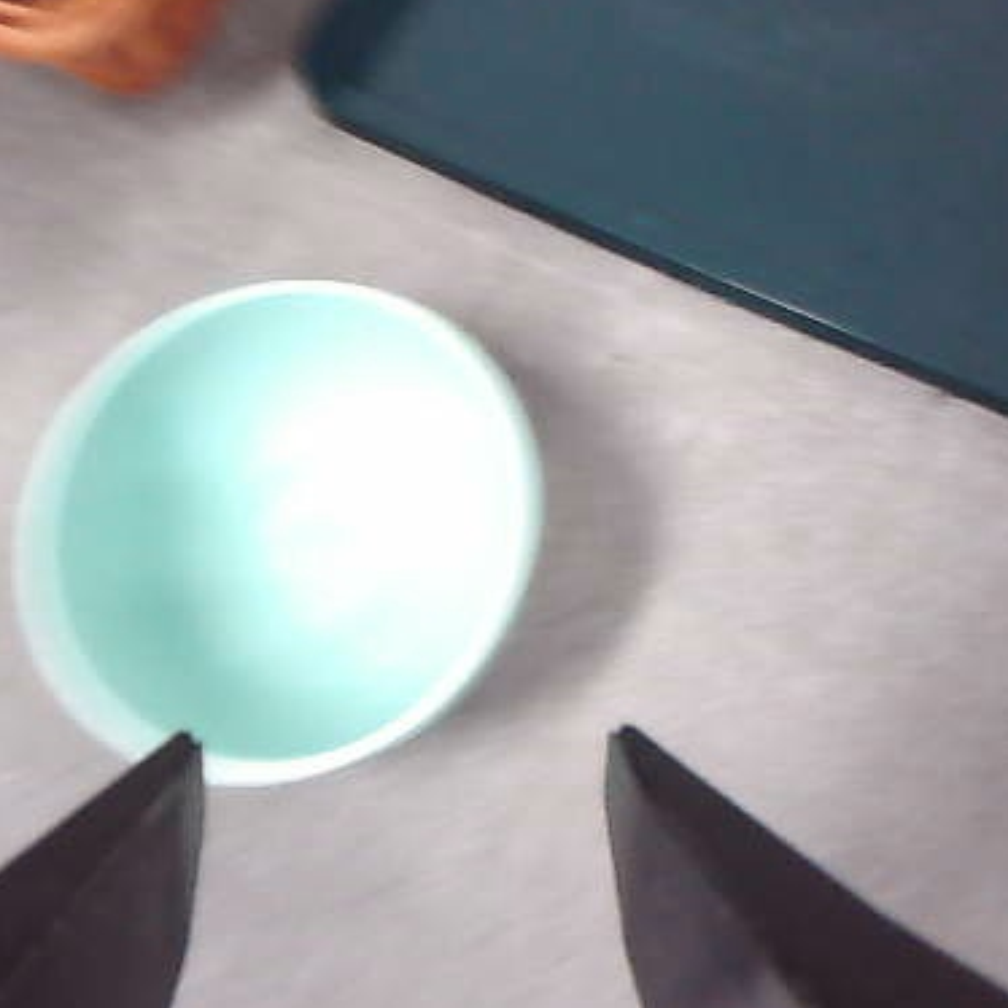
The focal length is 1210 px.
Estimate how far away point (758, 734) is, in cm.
28.7
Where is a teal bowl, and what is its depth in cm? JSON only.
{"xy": [278, 510], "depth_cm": 33.4}
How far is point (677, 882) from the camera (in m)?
0.096
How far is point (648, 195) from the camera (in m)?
0.341
